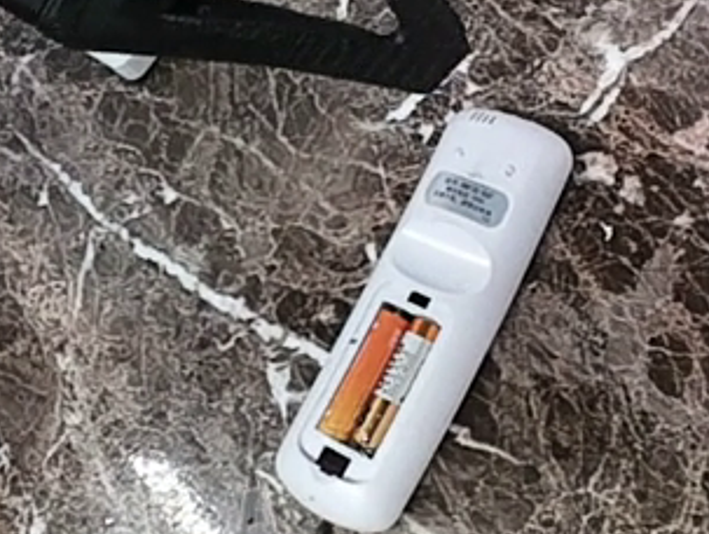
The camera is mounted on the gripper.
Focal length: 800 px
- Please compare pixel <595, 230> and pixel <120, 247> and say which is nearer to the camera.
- pixel <595, 230>
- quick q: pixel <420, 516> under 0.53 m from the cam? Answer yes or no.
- yes
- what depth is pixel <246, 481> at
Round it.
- 0.27 m
